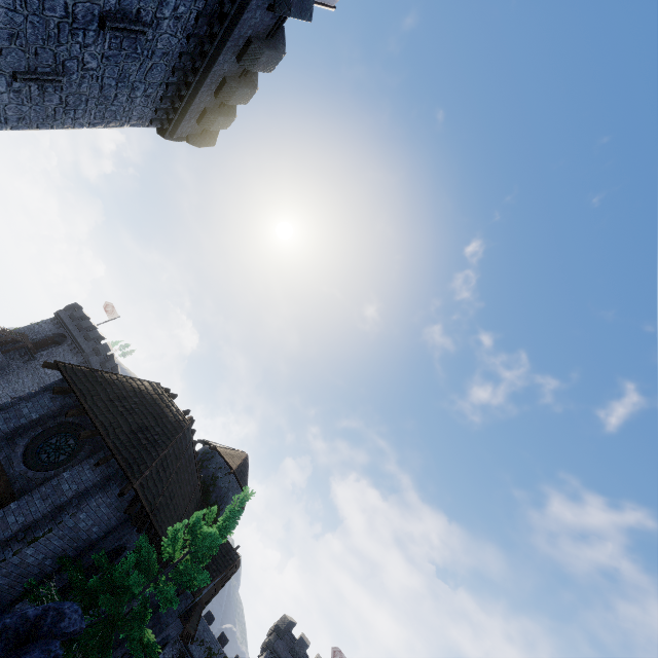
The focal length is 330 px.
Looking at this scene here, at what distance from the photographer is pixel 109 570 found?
38.9ft

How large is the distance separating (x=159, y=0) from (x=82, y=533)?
1906cm

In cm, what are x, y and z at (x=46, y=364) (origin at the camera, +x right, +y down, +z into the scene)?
(-1217, 153, 1419)

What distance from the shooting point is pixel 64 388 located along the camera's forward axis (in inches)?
538

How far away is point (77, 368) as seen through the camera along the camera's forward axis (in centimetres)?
1481

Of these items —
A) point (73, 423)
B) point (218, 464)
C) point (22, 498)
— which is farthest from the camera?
point (218, 464)

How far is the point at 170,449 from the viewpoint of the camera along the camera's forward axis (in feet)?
46.8

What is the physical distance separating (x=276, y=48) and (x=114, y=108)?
8166 mm

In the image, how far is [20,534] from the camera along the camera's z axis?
34.6ft

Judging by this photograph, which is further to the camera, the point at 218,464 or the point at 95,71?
the point at 218,464

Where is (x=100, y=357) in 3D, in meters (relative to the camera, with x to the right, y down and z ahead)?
(-32.33, 4.00, 46.50)

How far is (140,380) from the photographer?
1644 centimetres

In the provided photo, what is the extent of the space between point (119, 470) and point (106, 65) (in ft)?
51.9

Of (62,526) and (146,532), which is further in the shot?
(146,532)

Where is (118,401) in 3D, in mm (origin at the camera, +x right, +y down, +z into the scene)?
(-9311, 3210, 14570)

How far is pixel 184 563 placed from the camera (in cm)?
1280

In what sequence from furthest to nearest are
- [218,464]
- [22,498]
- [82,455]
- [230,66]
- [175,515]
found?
[218,464], [175,515], [230,66], [82,455], [22,498]

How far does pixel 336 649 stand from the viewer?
146 ft

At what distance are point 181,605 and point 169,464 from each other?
1071cm

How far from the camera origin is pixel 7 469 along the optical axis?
11789mm

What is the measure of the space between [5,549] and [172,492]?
260 inches

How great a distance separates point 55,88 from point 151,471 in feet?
51.7

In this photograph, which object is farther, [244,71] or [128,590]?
[244,71]
